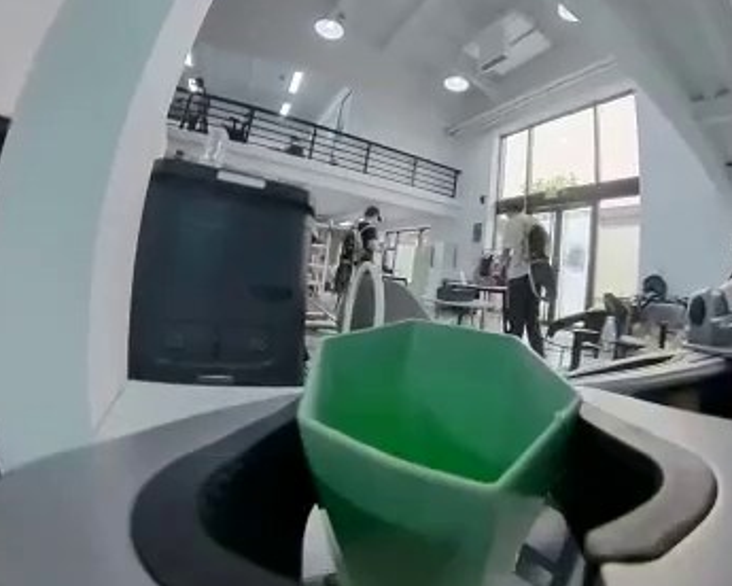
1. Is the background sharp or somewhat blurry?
The background is somewhat blurry and lacks fine detail.
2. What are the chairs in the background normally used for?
They are normally used for sitting on.
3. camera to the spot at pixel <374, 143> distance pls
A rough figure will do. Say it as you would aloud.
Nineteen feet
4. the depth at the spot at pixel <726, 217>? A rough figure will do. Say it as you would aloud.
Eight feet
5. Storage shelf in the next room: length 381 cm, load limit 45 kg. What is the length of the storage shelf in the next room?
The storage shelf is 381 cm long.
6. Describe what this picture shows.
A green, angular cup sits close to the camera between dark gripper jaws, with a large dark container, people, furniture and tall windows in a bright, high-ceilinged room behind it.
